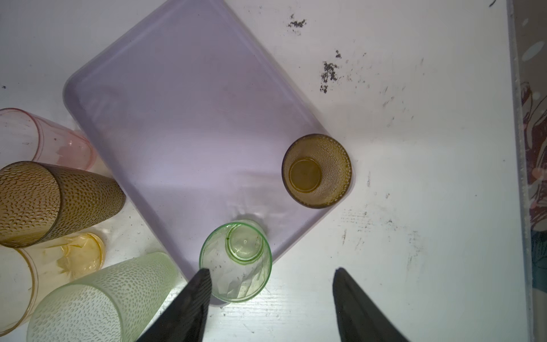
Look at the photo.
Splitting the image down the middle and listing items per half, on which half's list, right or left, does the frosted tumbler at (105, 307) appear? left
For a grab at the centre of this view, which way would the grab be too far relative to the frosted tumbler at (105, 307), right or left? right
